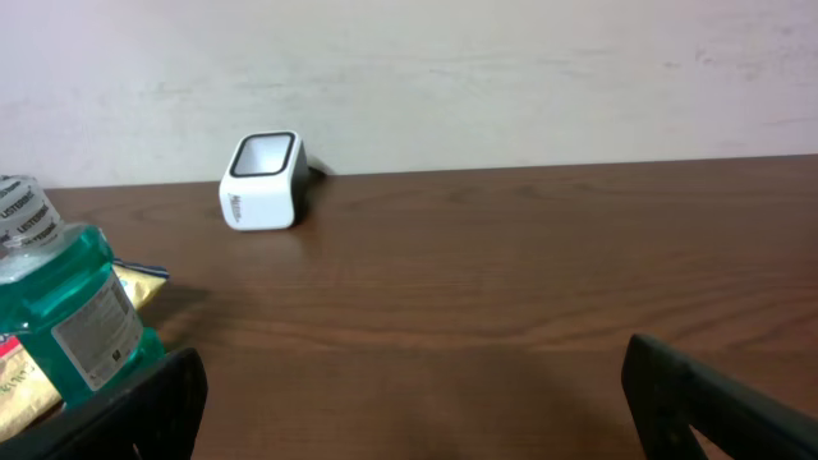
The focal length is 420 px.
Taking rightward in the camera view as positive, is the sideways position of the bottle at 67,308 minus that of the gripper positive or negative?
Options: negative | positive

negative

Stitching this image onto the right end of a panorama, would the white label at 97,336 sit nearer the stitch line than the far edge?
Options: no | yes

yes

